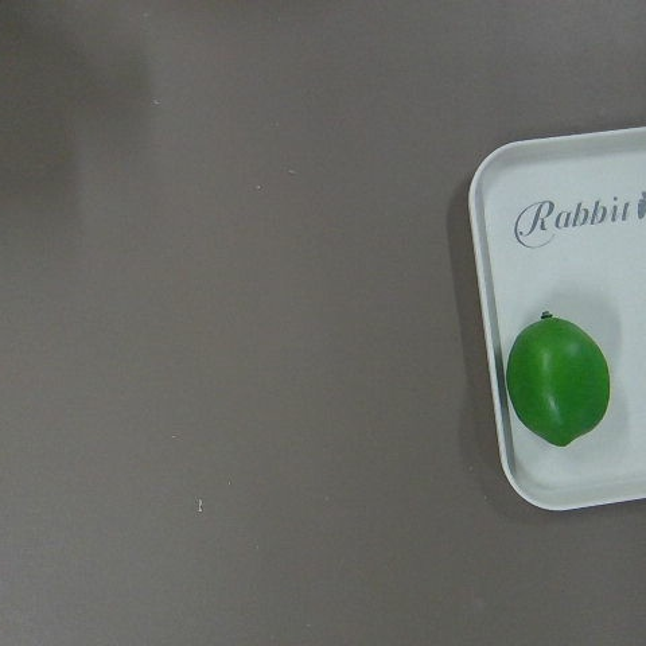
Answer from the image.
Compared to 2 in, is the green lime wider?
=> yep
